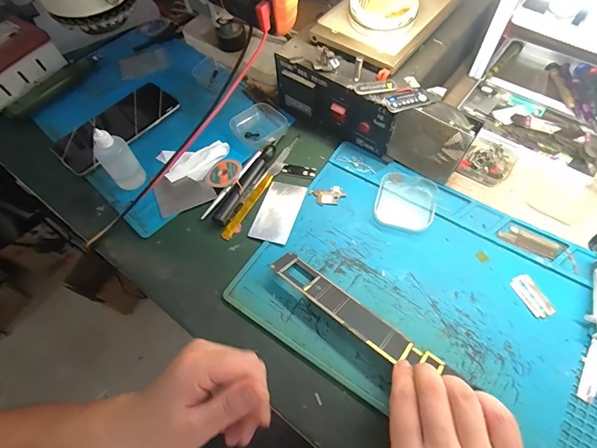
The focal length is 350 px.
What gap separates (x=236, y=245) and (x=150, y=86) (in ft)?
0.949

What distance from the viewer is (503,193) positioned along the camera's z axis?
1.323 ft

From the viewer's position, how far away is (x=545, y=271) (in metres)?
0.350

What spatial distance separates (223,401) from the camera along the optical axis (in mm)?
241

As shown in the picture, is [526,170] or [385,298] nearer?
[385,298]

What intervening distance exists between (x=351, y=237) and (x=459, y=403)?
0.191 meters

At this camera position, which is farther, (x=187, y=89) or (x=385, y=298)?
(x=187, y=89)

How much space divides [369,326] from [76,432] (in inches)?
10.18

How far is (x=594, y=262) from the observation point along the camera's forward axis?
343 mm

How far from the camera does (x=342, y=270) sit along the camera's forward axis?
14.27 inches

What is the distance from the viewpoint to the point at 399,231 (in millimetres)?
381

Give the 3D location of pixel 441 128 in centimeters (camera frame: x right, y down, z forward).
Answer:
(14.9, -9.9, 36.0)

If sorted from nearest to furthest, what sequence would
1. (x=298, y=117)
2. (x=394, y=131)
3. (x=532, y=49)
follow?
(x=394, y=131), (x=298, y=117), (x=532, y=49)

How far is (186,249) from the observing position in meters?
0.387

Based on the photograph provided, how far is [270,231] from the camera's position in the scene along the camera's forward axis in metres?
0.388

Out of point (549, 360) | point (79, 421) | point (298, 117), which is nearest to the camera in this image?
point (79, 421)

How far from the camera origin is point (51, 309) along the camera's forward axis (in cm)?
109.6

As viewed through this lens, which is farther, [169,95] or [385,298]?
[169,95]

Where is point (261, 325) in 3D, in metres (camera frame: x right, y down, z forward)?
(-0.036, 0.099, 0.337)

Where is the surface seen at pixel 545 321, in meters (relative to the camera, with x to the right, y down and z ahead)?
(0.234, 0.092, 0.328)

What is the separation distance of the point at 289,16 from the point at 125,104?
298 mm

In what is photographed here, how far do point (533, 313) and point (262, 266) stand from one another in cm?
26.9

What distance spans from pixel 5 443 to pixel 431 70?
1.806 ft
